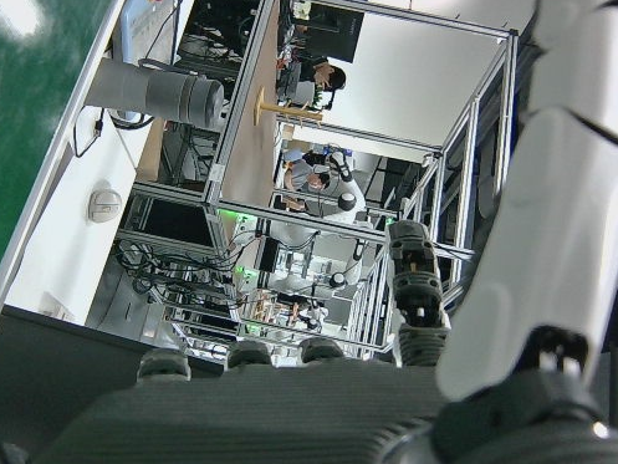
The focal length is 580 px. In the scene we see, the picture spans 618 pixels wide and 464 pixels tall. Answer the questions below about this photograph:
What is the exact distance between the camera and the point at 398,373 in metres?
0.09

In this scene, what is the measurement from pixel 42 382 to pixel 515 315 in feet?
1.63

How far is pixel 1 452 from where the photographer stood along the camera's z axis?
0.56m

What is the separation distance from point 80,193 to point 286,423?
101.4 centimetres

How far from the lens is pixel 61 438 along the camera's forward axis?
0.07m

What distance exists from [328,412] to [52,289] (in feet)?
3.27

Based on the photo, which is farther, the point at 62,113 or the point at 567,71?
the point at 62,113

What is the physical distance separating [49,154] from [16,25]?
69 mm

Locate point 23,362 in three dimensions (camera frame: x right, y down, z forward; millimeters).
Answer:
(-235, 108, 466)

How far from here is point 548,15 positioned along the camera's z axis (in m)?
0.08

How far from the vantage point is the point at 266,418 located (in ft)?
0.23

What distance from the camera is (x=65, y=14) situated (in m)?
0.24

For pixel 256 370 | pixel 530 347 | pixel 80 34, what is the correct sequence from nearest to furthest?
pixel 530 347 → pixel 256 370 → pixel 80 34

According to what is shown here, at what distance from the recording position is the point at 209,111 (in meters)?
0.85

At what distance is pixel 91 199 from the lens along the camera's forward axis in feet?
3.47

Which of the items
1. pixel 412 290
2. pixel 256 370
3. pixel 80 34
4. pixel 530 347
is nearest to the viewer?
pixel 530 347

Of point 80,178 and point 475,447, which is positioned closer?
point 475,447

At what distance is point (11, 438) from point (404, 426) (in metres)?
0.58

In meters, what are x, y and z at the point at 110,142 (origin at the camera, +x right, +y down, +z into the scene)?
(-0.383, -0.172, 1.091)

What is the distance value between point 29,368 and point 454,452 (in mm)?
479

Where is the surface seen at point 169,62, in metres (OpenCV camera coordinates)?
(-0.303, -0.368, 1.233)

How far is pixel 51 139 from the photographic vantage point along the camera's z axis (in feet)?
0.85

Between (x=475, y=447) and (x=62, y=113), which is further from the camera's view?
(x=62, y=113)
